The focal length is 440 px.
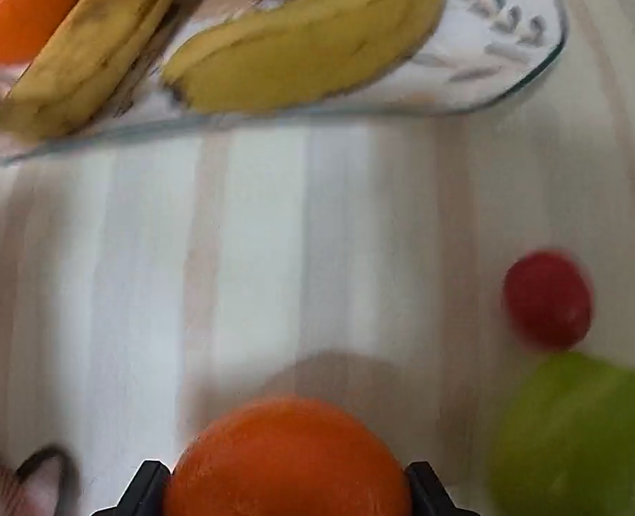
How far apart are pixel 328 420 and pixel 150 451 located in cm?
7.7

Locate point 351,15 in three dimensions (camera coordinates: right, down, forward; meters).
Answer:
(0.012, -0.076, 0.120)

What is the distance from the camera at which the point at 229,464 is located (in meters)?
0.083

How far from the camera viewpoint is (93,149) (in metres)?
0.168

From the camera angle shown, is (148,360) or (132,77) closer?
(148,360)

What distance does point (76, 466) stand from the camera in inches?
5.17

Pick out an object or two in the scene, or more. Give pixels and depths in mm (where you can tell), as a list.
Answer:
- small red fruit (546,299): 114 mm
- orange (287,513): 75 mm
- glass plate (514,38)

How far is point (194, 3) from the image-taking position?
177 millimetres

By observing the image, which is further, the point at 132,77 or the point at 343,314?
the point at 132,77

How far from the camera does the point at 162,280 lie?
14.7 cm

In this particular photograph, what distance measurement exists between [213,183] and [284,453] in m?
0.103

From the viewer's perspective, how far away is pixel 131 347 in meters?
0.142

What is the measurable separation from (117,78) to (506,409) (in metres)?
0.184

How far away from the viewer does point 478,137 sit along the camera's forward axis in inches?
5.93

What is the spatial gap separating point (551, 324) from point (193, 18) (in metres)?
0.186

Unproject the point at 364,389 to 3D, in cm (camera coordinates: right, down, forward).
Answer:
(1.5, 4.0, 13.0)

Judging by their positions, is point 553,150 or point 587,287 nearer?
point 587,287

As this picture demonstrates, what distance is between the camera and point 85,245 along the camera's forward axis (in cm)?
15.5
